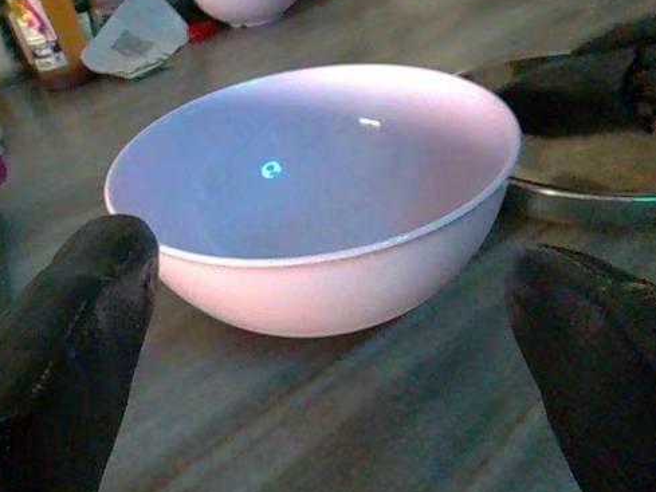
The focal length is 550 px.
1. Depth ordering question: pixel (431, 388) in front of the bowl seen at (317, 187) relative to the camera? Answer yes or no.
Yes.
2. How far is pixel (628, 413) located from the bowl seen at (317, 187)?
Roughly 18.5 cm.
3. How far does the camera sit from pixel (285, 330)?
Roughly 16.4 cm.
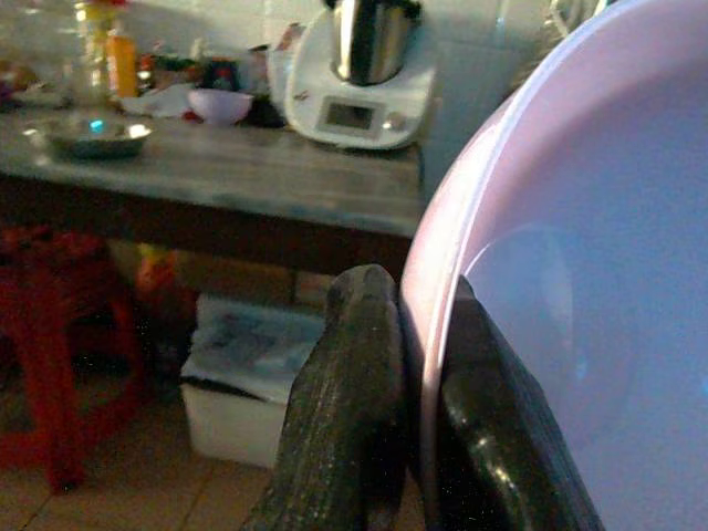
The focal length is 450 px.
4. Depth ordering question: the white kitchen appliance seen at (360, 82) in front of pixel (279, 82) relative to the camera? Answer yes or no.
Yes.
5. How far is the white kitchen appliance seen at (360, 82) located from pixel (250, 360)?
Roughly 61.5 cm.
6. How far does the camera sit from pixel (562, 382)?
Roughly 12.9 cm.
